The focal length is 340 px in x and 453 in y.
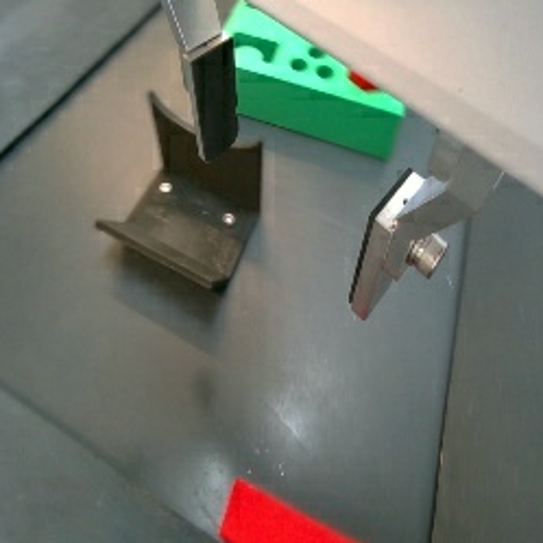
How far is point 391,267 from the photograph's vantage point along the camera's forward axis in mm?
113

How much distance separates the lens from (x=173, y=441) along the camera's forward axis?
0.856ft

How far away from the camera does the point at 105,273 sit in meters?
0.323

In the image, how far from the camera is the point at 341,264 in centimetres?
34.1

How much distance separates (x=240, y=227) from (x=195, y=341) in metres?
0.100

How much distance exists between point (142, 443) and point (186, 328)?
3.11 inches

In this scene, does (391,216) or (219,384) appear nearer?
(391,216)

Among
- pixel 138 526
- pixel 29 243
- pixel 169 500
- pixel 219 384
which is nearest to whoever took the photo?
pixel 138 526

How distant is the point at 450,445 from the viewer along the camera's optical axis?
0.257 metres

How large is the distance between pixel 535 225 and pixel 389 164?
15.5 centimetres

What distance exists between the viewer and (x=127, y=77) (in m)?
0.458

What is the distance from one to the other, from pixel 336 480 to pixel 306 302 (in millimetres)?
118

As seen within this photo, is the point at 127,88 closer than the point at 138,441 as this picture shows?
No

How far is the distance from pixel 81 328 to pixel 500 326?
357 millimetres

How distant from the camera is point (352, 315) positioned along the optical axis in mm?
317

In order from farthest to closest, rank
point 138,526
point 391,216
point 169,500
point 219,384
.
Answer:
1. point 219,384
2. point 169,500
3. point 138,526
4. point 391,216

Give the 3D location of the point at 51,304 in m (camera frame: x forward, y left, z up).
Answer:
(0.306, 0.201, -0.022)

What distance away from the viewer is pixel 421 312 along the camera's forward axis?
321 millimetres

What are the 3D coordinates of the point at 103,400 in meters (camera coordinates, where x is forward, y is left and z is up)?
(0.272, 0.136, -0.078)

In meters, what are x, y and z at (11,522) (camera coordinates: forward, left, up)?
(0.189, 0.147, -0.107)

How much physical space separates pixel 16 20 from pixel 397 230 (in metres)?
0.500

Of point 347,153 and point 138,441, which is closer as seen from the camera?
point 138,441

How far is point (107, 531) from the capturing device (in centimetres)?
20.4
